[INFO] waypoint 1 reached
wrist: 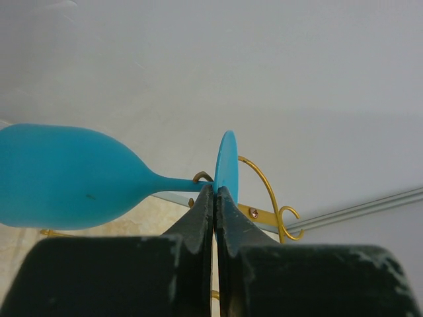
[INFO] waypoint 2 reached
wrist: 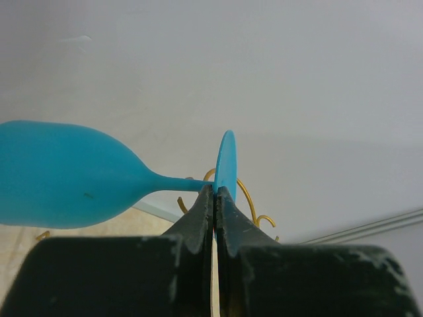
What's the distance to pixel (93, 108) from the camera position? ~0.400 m.
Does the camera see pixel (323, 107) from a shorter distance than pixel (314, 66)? No.
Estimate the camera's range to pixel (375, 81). ~0.394 m.
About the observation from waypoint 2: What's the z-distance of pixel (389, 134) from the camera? ~0.497 m.
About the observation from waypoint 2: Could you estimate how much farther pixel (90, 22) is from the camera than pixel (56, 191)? ~0.140 m.
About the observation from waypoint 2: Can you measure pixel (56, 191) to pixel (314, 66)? ~0.352 m.
